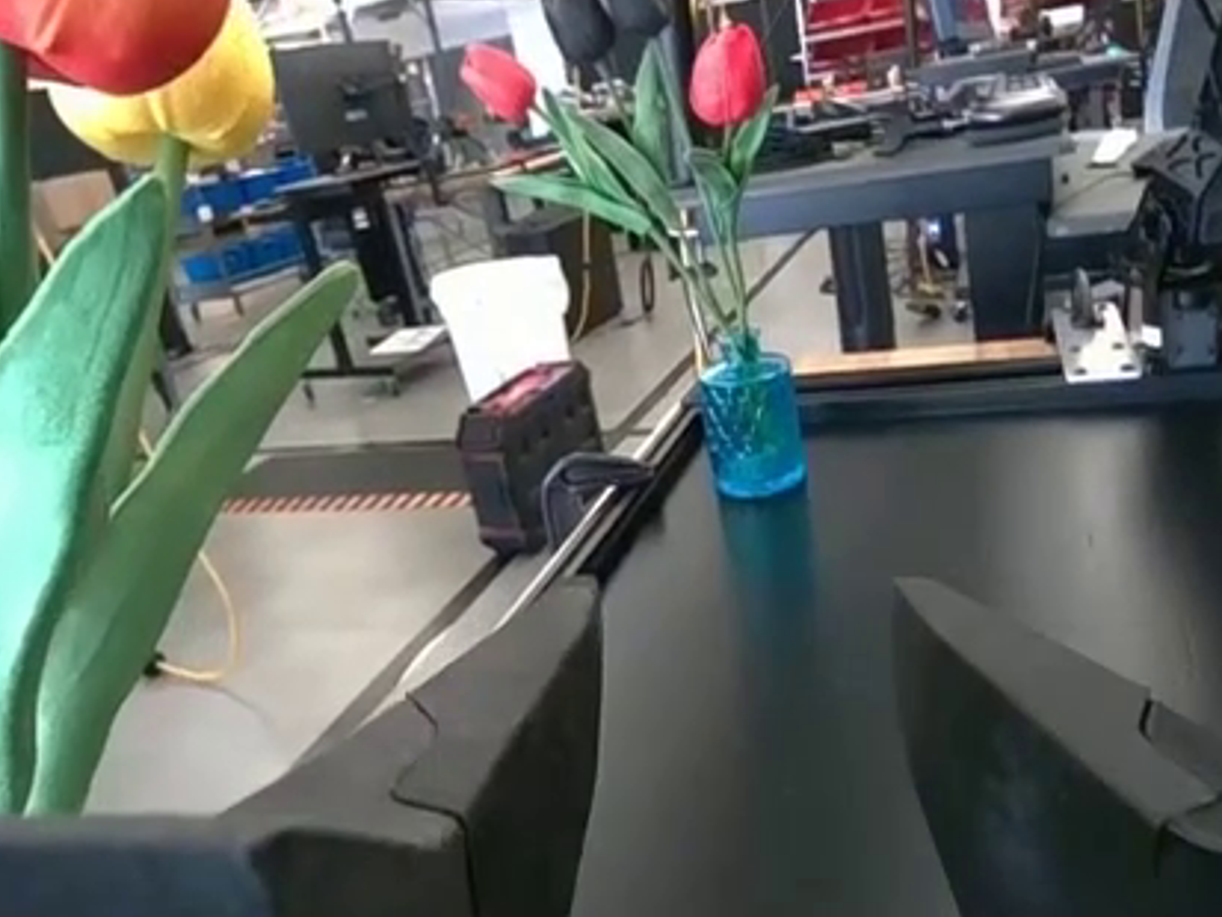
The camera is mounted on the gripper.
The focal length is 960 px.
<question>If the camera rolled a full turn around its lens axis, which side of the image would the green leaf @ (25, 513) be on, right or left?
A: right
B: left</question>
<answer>B</answer>
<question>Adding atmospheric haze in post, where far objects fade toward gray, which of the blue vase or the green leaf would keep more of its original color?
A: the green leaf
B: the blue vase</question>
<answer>A</answer>
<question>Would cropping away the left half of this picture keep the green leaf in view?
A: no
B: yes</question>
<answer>A</answer>
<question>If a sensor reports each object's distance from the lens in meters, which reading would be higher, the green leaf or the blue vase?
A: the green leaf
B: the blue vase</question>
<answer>B</answer>
